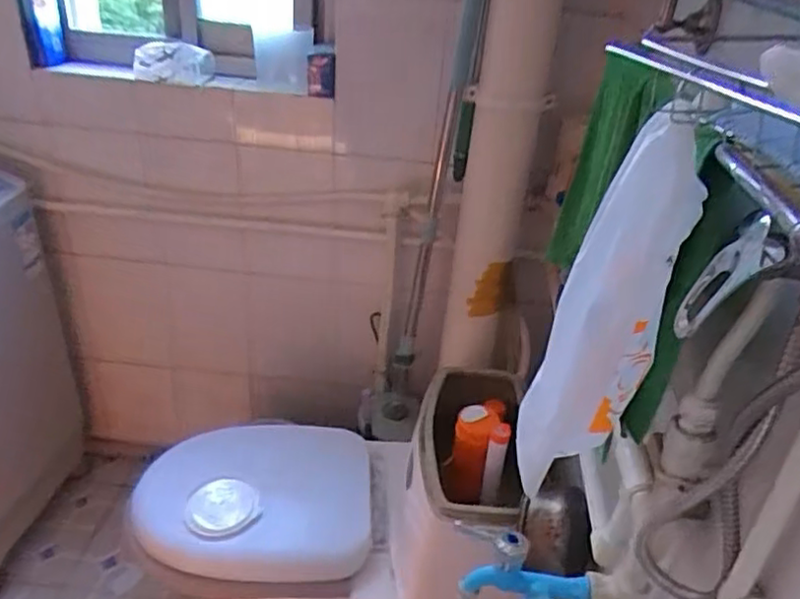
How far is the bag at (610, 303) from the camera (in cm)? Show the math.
Endpoints: (670, 114), (532, 497)
True span ≈ 28.4 cm
Span in the image = √((670 − 532)² + (497 − 114)²) = 407 px
Focal length ≈ 650 px
Depth = focal length × true span ÷ span in the image = 650 × 28.4 ÷ 407 = 45.4 cm
